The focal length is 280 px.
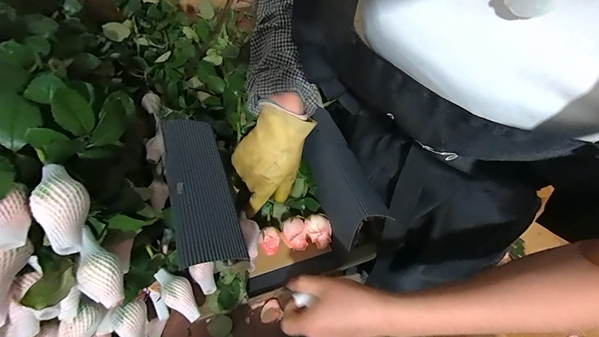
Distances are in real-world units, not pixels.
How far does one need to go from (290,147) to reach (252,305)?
247mm

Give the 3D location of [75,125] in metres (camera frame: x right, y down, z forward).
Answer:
(-0.213, -0.041, 0.266)

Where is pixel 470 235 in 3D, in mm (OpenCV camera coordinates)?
(235, 92, 382)

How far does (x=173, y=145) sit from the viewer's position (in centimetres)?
35.5

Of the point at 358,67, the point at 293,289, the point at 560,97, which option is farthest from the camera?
the point at 293,289

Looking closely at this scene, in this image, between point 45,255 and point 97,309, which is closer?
point 45,255

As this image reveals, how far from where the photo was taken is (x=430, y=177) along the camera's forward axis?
35.3 centimetres

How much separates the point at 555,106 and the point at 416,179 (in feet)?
0.664

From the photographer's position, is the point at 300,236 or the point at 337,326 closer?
the point at 337,326

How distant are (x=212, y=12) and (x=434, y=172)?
3.347 feet

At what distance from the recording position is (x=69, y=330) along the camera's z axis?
30.7 centimetres

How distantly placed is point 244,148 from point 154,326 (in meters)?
0.283

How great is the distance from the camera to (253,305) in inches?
16.57

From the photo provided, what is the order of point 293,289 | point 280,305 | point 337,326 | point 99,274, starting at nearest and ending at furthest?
point 99,274 → point 337,326 → point 293,289 → point 280,305

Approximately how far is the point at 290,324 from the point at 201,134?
0.269 metres

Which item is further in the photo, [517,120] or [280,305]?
[280,305]

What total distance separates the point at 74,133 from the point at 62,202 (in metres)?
0.085

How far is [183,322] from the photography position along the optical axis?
0.415 m

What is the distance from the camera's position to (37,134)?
0.789 ft

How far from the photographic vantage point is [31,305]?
0.254m

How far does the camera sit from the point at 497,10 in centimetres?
17.1

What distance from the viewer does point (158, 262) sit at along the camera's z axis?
376 millimetres

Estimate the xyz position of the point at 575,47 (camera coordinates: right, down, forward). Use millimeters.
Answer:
(149, -66, 151)
